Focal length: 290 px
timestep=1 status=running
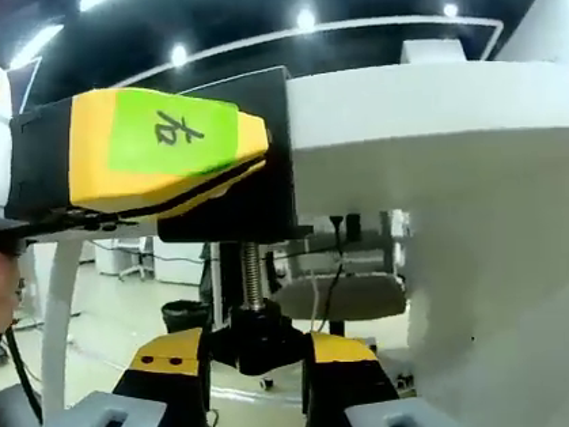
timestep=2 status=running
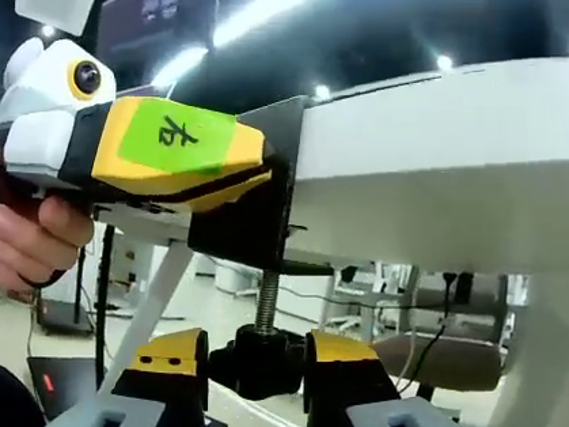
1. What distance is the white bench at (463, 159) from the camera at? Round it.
Looks like 5 cm.
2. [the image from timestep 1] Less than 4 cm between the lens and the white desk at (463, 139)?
No.
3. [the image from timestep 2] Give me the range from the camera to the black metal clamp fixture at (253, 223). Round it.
About 9 cm.
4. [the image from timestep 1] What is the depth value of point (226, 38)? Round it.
It's 298 cm away.
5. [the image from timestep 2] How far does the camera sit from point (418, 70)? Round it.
It's roughly 279 cm from the lens.
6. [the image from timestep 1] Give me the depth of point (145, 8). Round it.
It's 222 cm away.
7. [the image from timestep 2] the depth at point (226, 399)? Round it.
Depth: 114 cm.
